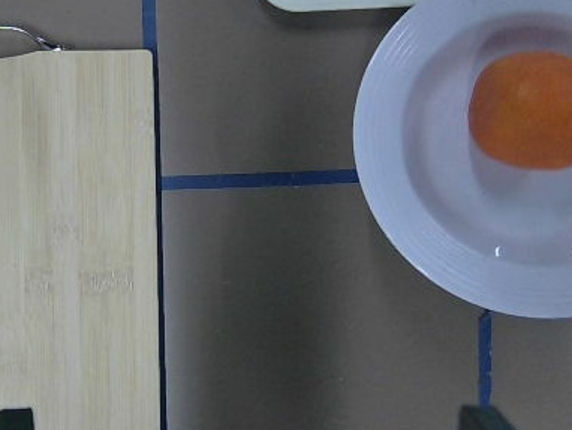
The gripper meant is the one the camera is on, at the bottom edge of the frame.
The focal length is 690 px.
gripper has to go right for the white round plate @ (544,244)? Reply YES or NO.
YES
Should the TCP slide left or right to align with the orange?
Right
Does the TCP fall short of the white round plate after 20 centimetres along its heading? Reply YES or NO.
YES
What vertical correction in the tool frame aligns the tool tip with the orange? Roughly is fine.
Up by 7 centimetres
